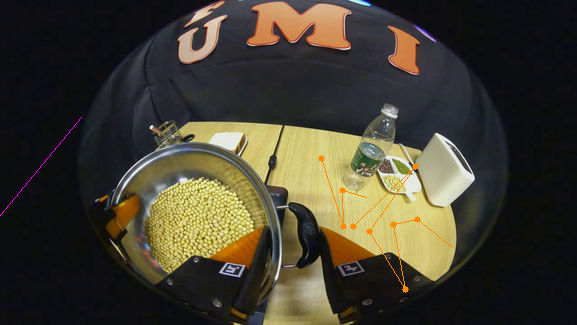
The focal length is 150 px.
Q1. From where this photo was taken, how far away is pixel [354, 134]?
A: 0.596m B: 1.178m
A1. A

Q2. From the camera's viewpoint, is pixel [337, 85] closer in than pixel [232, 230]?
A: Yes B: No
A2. B

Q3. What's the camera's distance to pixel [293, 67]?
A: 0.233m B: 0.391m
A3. B

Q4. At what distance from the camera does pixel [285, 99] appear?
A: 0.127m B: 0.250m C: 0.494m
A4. C

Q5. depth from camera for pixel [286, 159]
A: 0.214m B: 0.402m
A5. B

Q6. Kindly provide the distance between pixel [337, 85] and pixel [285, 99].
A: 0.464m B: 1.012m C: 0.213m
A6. C

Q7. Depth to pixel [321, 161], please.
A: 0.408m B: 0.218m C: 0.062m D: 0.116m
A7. A

